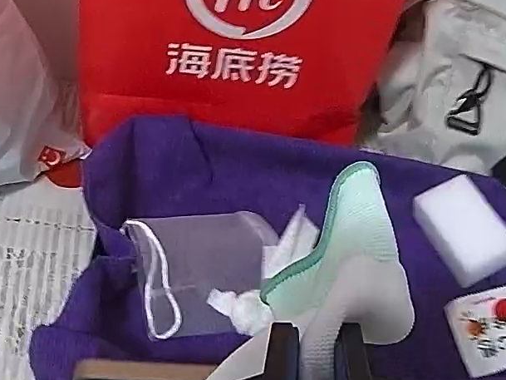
Is a right pan the correct fix for the blocky white sponge being off-centre? -> yes
Which direction, right or left, would a camera pan that heads away from the blocky white sponge? -> left
